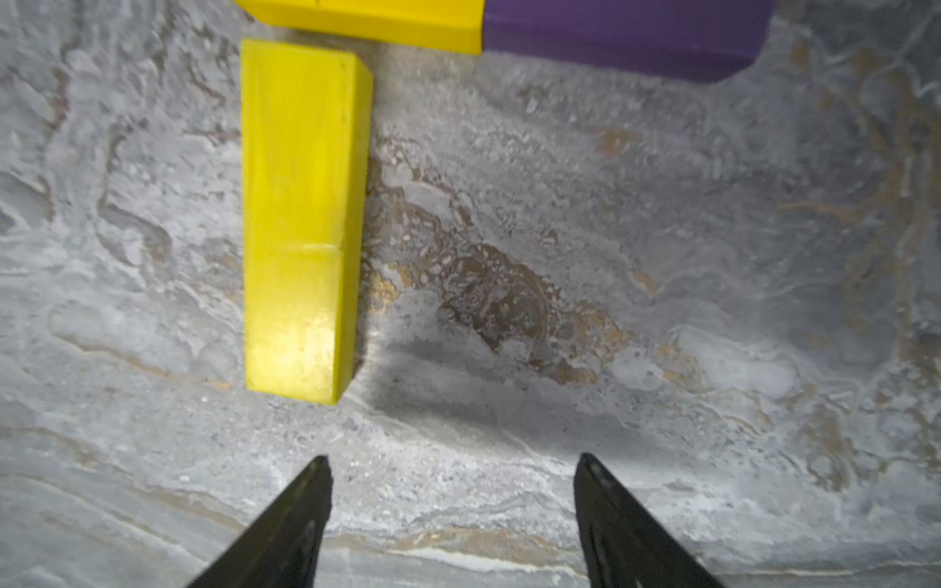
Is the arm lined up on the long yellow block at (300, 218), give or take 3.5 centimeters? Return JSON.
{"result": false}
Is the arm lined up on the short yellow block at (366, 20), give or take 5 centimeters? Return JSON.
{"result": false}
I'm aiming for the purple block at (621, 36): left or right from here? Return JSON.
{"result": "right"}
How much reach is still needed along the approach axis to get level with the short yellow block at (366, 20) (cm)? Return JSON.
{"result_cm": 3.5}
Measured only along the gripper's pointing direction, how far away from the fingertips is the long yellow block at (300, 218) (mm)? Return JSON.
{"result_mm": 24}
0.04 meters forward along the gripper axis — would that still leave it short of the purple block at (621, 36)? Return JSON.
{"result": false}
